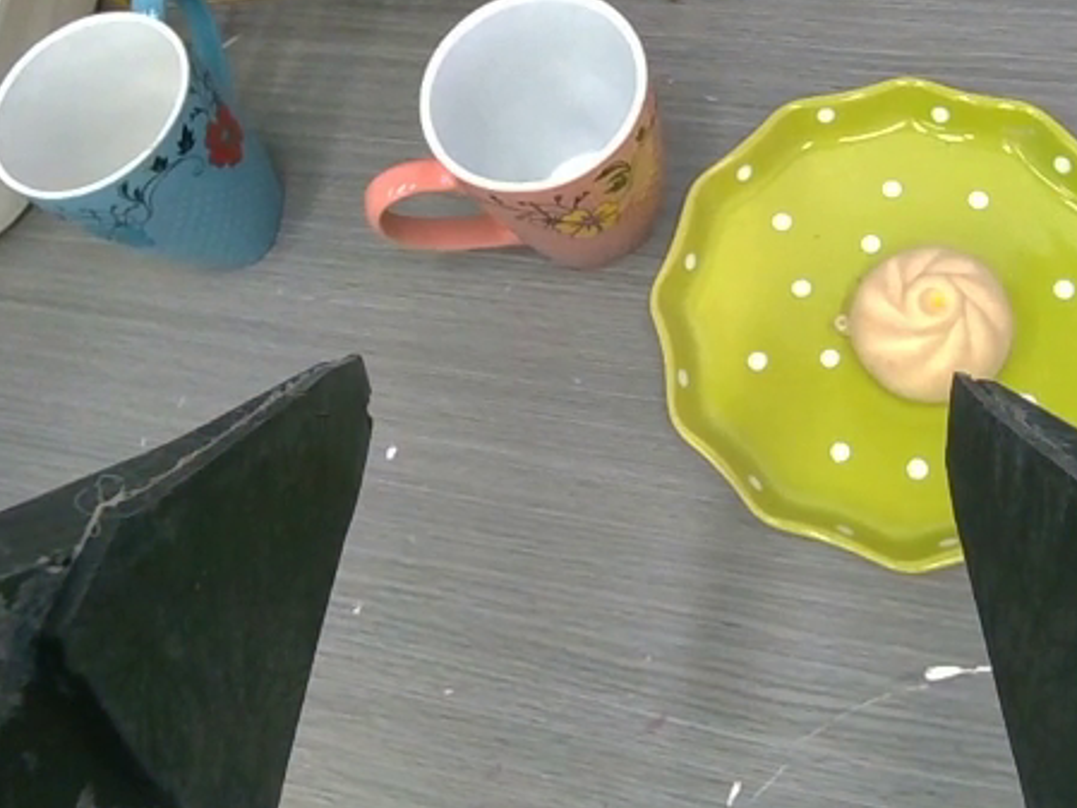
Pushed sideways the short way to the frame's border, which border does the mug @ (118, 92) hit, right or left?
left
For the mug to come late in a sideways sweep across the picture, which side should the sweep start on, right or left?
right
